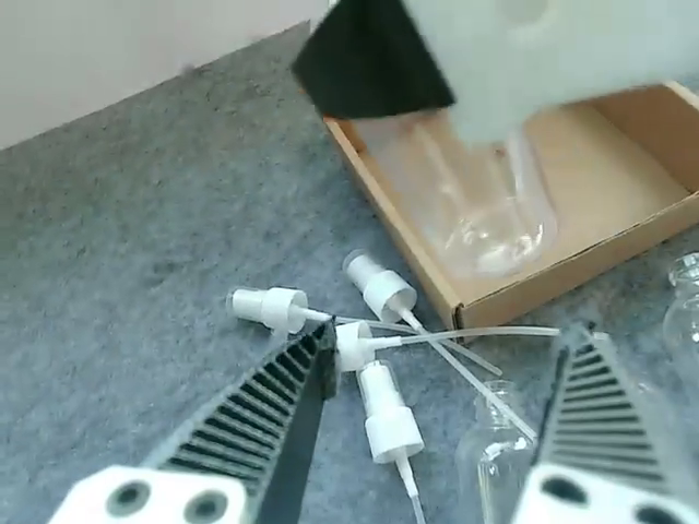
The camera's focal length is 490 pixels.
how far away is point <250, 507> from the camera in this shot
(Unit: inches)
3.0 inches.

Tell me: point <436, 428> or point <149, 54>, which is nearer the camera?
Point <436, 428>.

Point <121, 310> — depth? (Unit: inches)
12.0 inches.

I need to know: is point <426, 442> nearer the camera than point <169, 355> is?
Yes.

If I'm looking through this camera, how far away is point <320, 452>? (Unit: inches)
9.1 inches.

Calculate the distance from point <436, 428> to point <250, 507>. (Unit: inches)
6.4 inches.

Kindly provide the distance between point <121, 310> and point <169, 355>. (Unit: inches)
2.0 inches.

